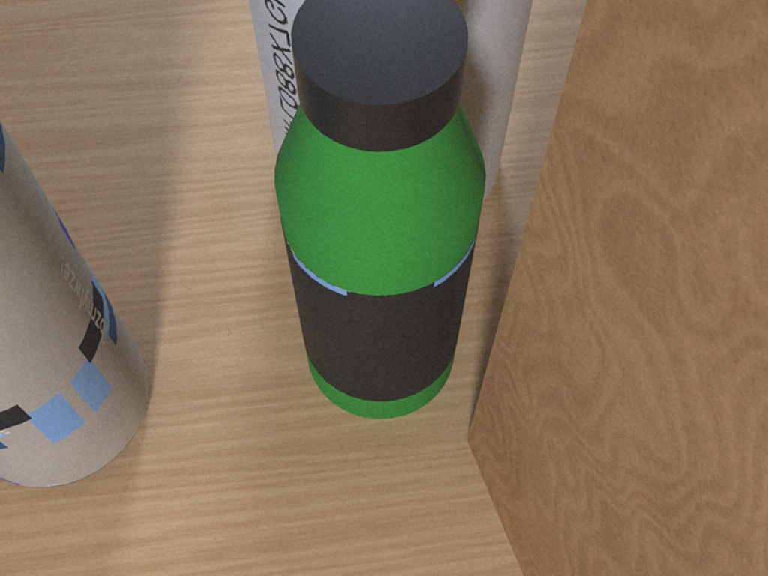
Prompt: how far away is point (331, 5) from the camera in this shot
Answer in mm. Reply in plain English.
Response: Its depth is about 156 mm.

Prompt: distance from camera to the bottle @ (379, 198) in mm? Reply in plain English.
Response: Looks like 168 mm.

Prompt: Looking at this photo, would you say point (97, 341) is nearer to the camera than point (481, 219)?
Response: yes

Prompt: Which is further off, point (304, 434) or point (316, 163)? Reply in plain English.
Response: The more distant is point (304, 434).

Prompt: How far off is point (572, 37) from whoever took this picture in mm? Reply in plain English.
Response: 330 mm.

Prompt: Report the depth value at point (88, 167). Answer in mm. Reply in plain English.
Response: Depth: 303 mm.

